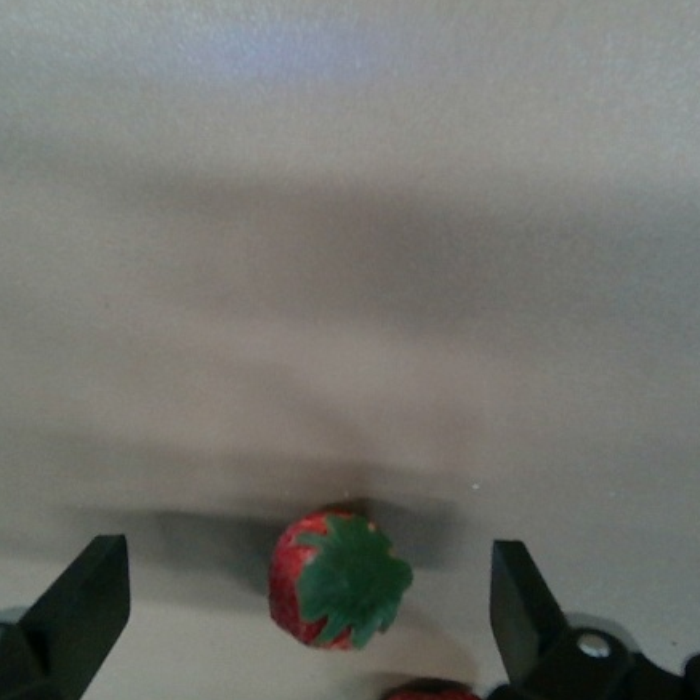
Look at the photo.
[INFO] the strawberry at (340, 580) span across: 3.1cm
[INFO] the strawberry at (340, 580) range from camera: 13.7cm
